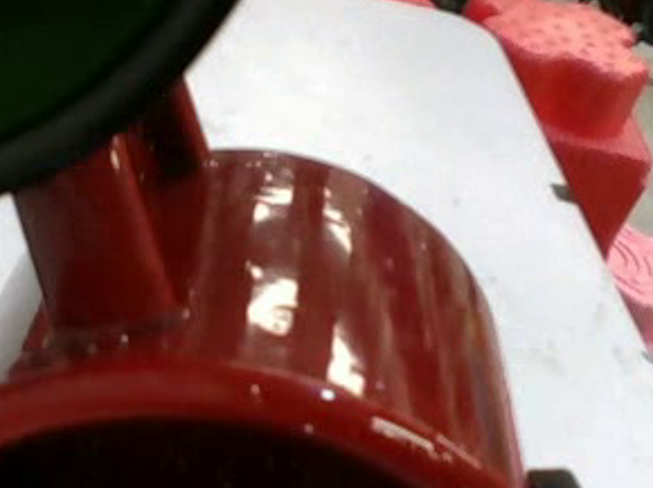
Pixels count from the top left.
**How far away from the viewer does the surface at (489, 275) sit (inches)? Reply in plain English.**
Along the camera's viewing axis, the surface at (489, 275) is 21.2 in out.

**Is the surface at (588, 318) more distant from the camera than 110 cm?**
No.

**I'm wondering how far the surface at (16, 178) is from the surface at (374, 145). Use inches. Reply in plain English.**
The distance from the surface at (374, 145) to the surface at (16, 178) is 19.1 in.

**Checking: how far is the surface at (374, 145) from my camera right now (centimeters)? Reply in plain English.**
The distance between the lens and the surface at (374, 145) is 60.8 cm.

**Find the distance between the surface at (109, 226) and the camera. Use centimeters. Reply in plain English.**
From the lens, the surface at (109, 226) is about 12.7 cm away.

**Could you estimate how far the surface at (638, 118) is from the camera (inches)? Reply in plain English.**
The distance between the lens and the surface at (638, 118) is 91.3 in.

